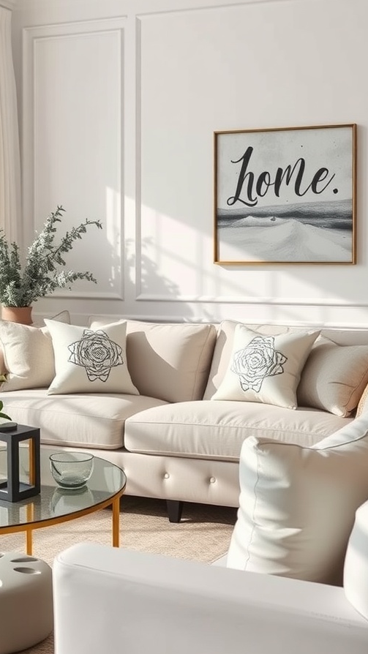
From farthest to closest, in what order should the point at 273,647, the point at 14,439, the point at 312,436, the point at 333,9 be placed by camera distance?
1. the point at 333,9
2. the point at 312,436
3. the point at 14,439
4. the point at 273,647

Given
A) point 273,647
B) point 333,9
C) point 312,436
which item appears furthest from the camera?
point 333,9

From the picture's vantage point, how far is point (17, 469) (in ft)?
8.63

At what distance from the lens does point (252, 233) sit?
4.71m

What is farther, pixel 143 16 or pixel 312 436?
pixel 143 16

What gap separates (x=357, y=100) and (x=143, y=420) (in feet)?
6.79

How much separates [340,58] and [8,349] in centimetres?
235

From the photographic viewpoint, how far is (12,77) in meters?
5.21

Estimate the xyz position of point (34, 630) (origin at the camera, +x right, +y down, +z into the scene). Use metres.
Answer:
(-0.44, 0.90, 2.51)

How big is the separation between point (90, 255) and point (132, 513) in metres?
1.78

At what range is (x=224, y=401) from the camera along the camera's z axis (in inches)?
156

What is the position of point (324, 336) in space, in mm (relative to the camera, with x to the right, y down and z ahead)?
(694, 45, 4150)

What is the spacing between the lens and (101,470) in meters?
2.94

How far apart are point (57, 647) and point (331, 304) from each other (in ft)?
10.6

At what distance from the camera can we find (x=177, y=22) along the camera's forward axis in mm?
4841

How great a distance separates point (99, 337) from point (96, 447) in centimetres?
63

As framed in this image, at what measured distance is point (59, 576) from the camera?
1.57m

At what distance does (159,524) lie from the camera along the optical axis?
3.81 m

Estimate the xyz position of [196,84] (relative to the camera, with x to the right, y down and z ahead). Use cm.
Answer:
(7, -140, 482)

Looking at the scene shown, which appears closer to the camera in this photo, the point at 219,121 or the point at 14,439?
the point at 14,439

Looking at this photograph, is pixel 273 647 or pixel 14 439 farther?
pixel 14 439

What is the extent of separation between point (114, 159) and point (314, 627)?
160 inches

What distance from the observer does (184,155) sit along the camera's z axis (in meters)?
4.89
